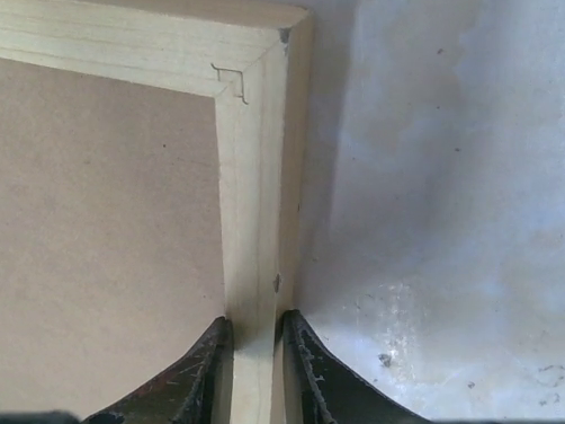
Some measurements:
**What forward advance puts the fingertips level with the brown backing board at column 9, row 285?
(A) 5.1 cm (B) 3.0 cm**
(B) 3.0 cm

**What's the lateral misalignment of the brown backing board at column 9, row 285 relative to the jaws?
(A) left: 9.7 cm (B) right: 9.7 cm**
(A) left: 9.7 cm

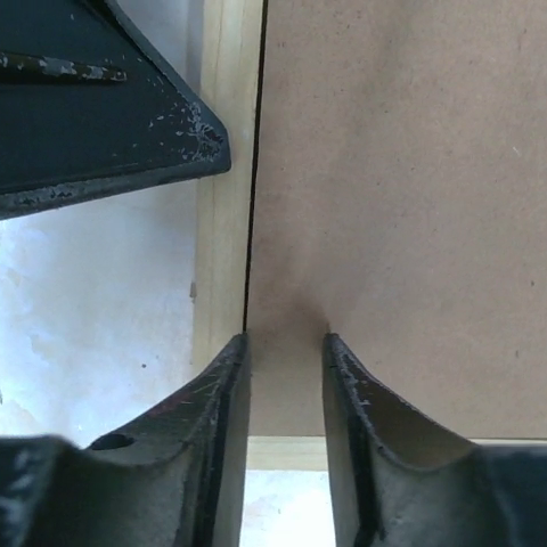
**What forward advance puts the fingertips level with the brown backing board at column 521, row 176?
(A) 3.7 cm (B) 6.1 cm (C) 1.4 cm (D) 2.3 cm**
(A) 3.7 cm

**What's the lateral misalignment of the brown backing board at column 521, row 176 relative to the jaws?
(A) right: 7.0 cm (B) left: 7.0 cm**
(A) right: 7.0 cm

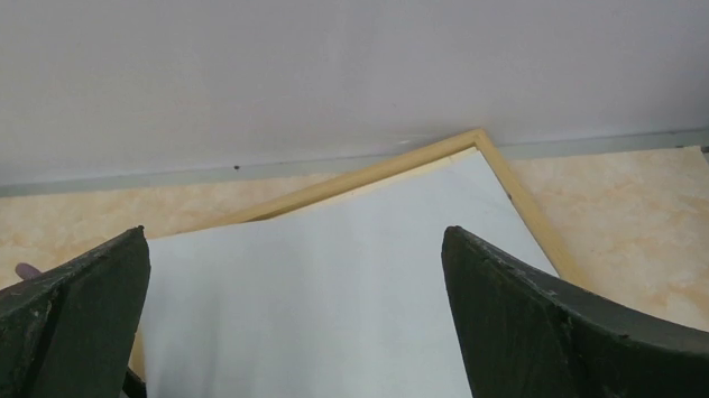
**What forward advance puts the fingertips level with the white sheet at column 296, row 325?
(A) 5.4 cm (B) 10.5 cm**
(B) 10.5 cm

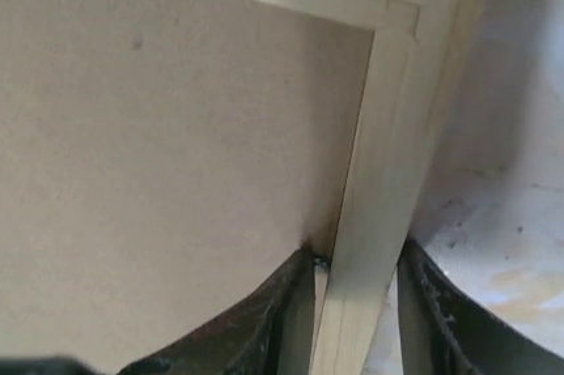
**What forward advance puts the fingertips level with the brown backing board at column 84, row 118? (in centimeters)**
1.5 cm

